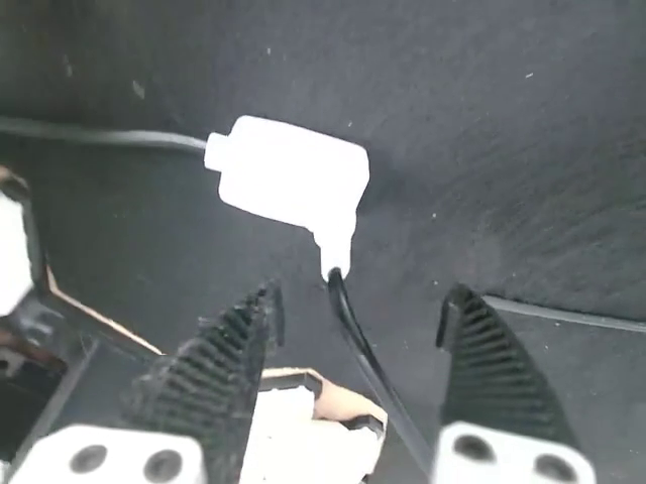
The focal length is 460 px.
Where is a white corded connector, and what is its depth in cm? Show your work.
Pixel: (288, 182)
Edges: (220, 175), (356, 217)
Span in pixels = √((356 − 220)² + (217 − 175)²) = 142 px
Physical span ≈ 5.0 cm
Depth = focal length × physical span ÷ span in pixels = 460 × 5.0 ÷ 142 = 16.2 cm
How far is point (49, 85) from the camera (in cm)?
16.1
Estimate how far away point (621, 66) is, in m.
0.146
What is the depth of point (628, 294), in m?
0.203
